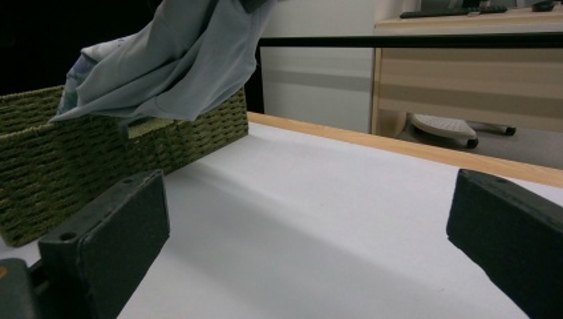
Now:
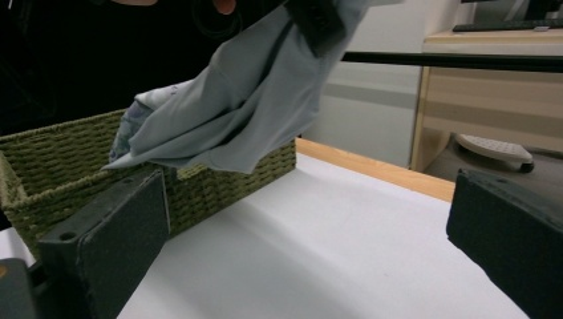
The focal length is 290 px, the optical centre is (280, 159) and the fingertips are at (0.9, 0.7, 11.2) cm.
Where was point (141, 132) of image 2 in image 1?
[88, 80]
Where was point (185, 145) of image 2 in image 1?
[132, 93]
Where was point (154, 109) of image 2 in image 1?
[101, 59]
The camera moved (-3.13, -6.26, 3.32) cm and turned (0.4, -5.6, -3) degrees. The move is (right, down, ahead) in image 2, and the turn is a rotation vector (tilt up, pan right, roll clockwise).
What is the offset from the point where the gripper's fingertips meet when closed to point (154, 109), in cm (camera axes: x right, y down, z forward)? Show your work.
Match in image 1: (101, 59)
Lens distortion: small
Corrected for the turn = (101, 59) rotated by (-0.4, 5.6, 3) degrees = (143, 58)
Disparity in y = 58 − 109 = -51 px
Pixels from centre = 58 − 159 = -101 px
Depth = (focal length × move down − pixels from centre × move ahead) / disparity = (290 × (-6.26) − (-101) × 3.32) / (-51) = (-1815.4 − (-335.32)) / (-51) = -1480.08 / (-51) = 29.0 cm
Right of the camera = (x − centre x) × depth / focal length = (154 − 280) × 29.0 / 290 = -12.6 cm
Down from the camera = (y − centre y) × depth / focal length = (109 − 159) × 29.0 / 290 = -5.0 cm
From the fingertips = (right, down, depth) − fingertips = (-12.6, -5.0, 29.0) − (0.9, 0.7, 11.2) = (-13.5, -5.7, 17.8) cm
If I closed now, would that point be between the fingertips? no
